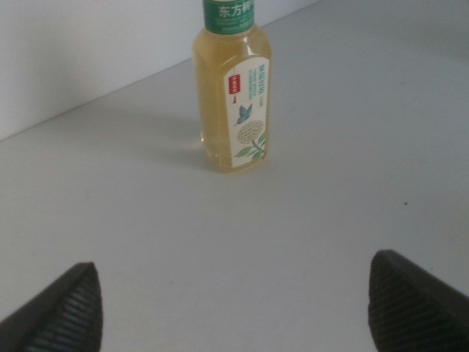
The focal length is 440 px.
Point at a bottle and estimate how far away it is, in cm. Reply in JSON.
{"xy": [232, 54], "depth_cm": 35.4}
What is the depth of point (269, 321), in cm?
34.1
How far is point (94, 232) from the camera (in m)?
0.415
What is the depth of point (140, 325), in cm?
34.7
